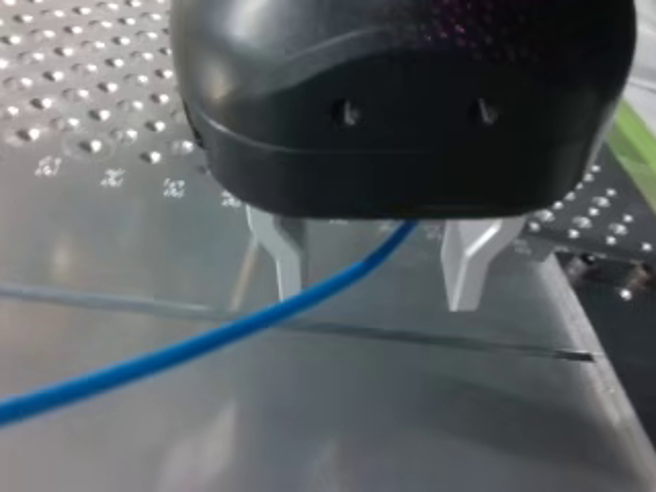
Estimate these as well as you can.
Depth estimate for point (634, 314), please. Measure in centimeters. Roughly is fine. 24
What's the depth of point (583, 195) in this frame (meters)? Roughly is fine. 0.30
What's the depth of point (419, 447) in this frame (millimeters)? 168
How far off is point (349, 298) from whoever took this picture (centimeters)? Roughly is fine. 20
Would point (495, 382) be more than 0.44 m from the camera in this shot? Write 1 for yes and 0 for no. 0
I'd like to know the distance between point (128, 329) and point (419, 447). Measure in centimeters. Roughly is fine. 9
